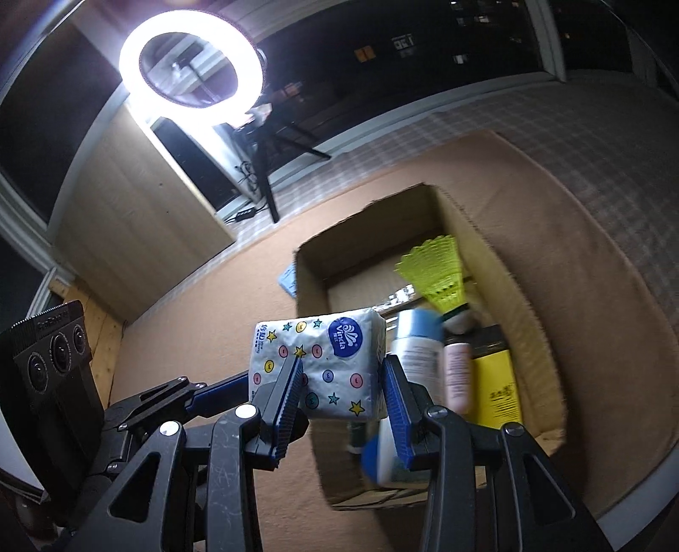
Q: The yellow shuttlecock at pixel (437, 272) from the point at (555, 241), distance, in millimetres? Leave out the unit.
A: 149
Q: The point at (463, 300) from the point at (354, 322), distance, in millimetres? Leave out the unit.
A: 132
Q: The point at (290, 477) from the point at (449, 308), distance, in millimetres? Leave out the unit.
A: 225
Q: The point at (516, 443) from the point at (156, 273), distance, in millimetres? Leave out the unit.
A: 721
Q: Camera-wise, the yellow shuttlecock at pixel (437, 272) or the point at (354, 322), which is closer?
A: point at (354, 322)
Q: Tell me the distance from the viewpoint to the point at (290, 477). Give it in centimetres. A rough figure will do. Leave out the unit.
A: 22
